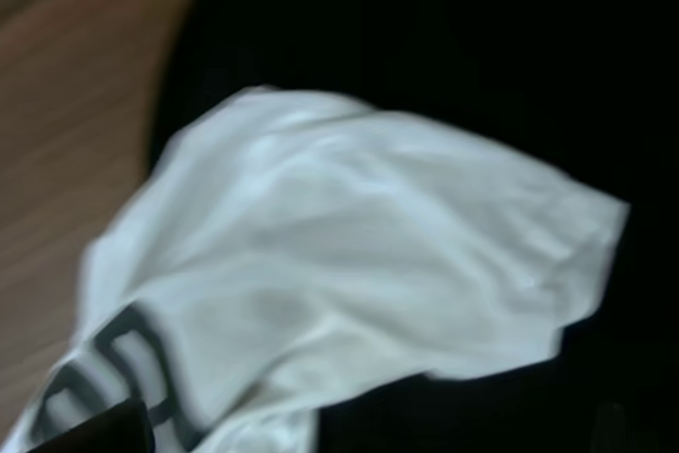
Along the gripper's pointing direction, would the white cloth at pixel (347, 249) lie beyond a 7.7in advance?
No.
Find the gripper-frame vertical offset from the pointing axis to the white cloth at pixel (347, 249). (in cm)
Down by 2.5cm.
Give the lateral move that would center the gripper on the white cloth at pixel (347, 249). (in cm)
Left by 1.9cm.
